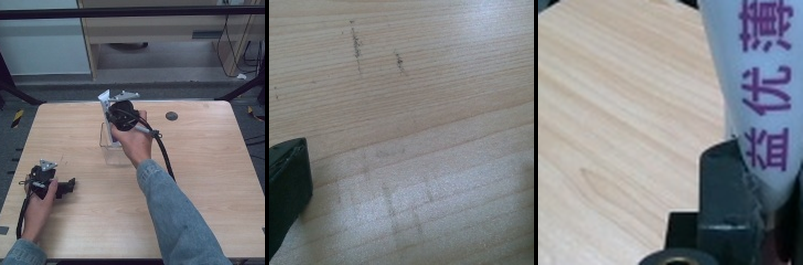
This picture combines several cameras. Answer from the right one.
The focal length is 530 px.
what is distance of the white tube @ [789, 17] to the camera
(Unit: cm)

6.9 cm.

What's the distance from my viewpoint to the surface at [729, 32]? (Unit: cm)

7.3 cm.

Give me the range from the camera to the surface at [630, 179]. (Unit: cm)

33.3 cm.

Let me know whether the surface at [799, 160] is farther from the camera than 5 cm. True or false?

True.

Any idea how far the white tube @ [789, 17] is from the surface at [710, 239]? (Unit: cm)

3.3 cm.

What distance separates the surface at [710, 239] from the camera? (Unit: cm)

7.5 cm.

